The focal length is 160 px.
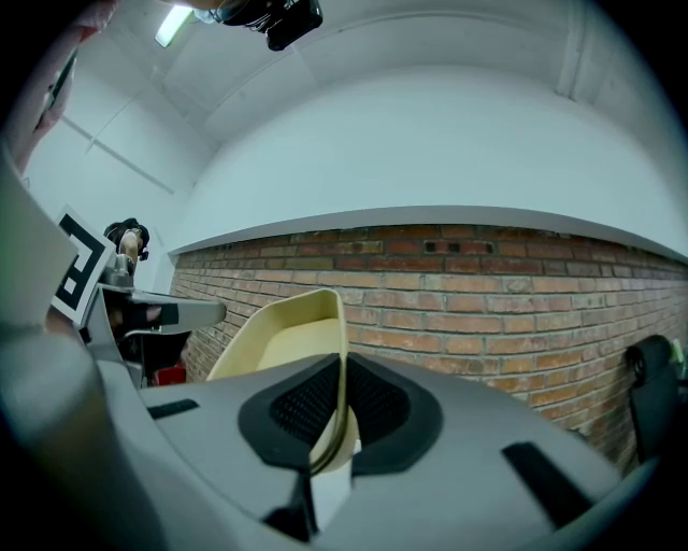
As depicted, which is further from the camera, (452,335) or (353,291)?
(353,291)

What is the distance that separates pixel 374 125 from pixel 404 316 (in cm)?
73.3

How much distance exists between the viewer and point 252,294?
0.68 metres

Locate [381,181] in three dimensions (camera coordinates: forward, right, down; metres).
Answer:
(0.428, 0.106, -0.267)

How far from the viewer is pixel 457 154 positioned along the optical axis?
366 millimetres

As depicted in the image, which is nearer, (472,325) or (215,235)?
(472,325)

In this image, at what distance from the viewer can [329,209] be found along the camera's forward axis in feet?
1.52

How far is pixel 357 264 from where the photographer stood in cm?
53.7

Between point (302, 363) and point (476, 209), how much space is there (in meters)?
0.48

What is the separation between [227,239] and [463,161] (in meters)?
1.06

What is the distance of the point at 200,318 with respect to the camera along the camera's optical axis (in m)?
0.12

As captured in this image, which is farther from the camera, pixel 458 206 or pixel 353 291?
pixel 353 291

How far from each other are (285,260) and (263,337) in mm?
526

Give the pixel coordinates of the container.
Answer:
[282, 339]

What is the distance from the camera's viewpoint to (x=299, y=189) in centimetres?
54.3

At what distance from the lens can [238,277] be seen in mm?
754

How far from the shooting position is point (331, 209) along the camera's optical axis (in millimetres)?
462

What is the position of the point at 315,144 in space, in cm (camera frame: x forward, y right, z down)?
(60.9, -13.0, -57.6)
